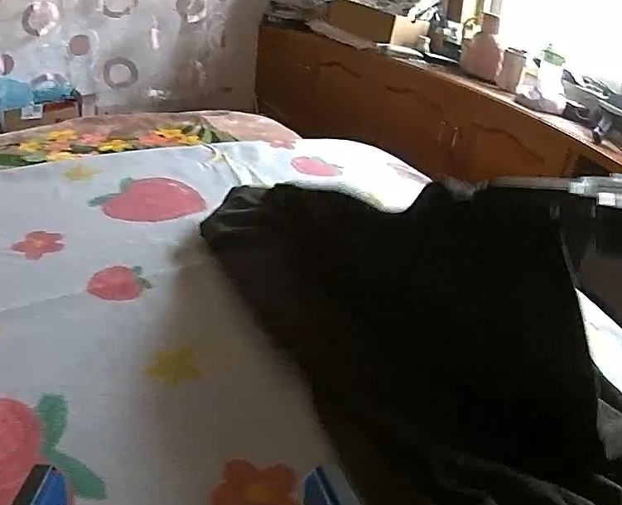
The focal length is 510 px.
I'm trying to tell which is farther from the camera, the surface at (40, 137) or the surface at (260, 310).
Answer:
the surface at (40, 137)
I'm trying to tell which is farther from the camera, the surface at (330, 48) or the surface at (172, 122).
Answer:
the surface at (330, 48)
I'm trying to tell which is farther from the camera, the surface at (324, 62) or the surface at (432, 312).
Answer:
the surface at (324, 62)
